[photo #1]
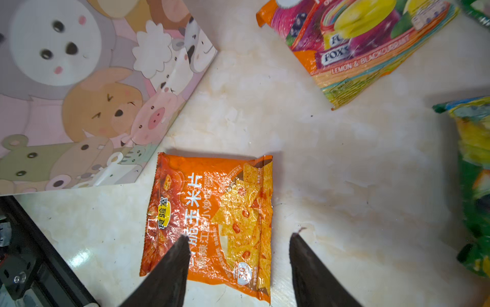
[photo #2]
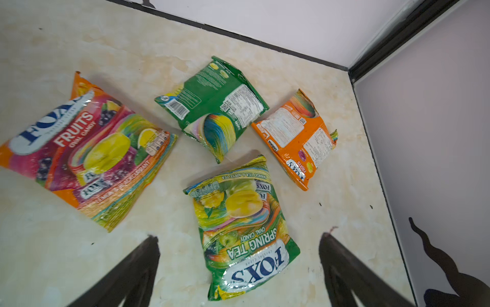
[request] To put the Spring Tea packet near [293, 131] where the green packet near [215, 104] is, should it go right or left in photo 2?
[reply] left
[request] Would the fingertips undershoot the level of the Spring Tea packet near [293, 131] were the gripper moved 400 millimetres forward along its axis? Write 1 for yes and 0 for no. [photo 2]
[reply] 0
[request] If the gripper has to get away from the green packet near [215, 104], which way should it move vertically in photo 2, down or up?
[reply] down
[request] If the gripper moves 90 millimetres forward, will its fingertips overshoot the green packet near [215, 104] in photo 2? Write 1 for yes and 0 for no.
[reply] 0
